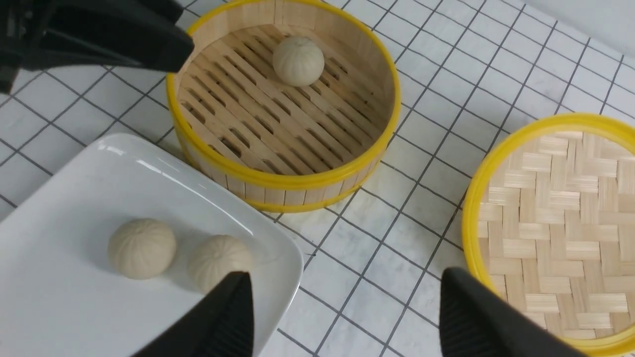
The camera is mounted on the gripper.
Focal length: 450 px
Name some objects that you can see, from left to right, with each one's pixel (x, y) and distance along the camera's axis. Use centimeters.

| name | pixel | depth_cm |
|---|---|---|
| white tray | [60, 295] | 37.3 |
| bamboo steamer basket | [277, 147] | 43.7 |
| bamboo steamer basket | [548, 221] | 42.9 |

